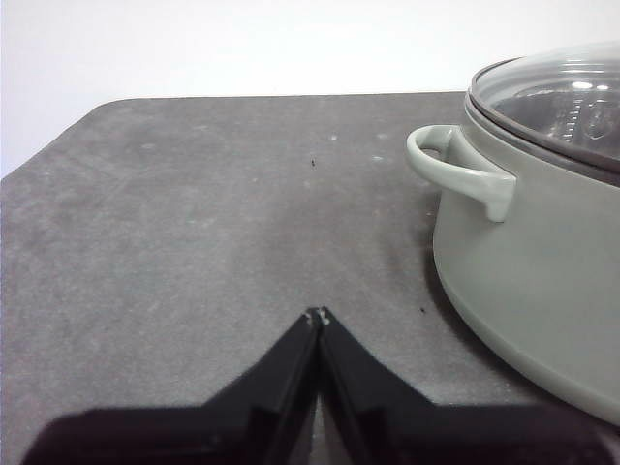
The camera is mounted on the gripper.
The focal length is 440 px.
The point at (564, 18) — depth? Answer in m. 0.708 m.
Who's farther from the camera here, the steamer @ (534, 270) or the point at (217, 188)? The point at (217, 188).
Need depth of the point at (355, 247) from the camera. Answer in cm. 37.4 cm.
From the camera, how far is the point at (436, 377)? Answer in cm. 26.0 cm.
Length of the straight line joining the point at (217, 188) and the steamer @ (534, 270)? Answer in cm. 34.1 cm.
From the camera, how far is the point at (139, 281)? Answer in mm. 340 mm.
